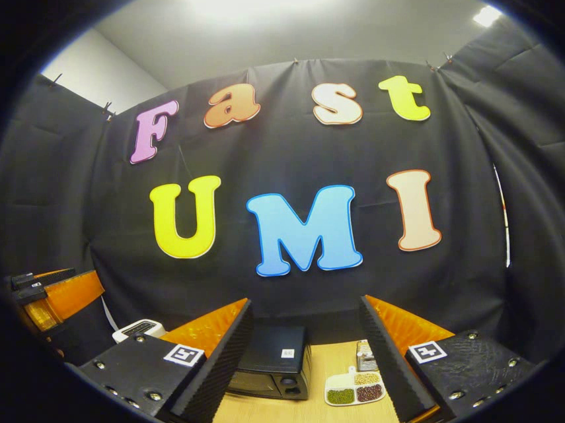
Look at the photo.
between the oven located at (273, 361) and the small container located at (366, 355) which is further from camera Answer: the small container
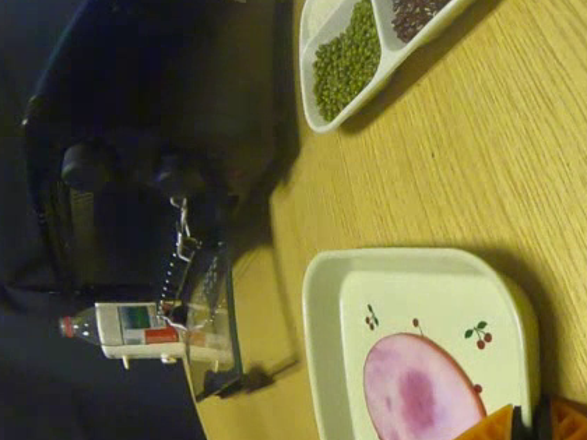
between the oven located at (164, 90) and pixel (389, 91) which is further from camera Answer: the oven located at (164, 90)
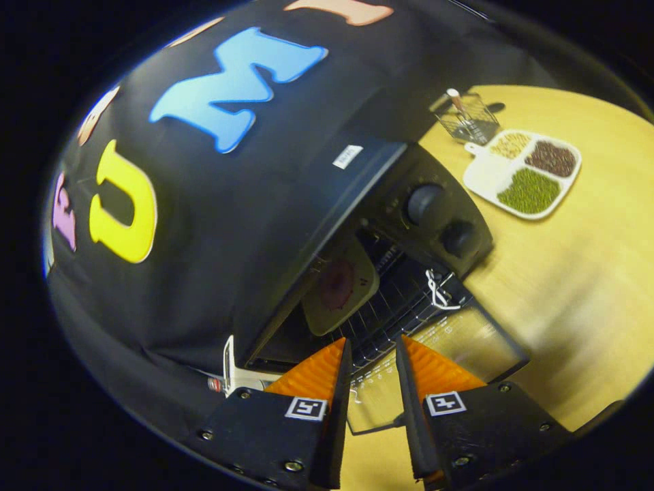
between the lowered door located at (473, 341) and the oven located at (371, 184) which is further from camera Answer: the lowered door
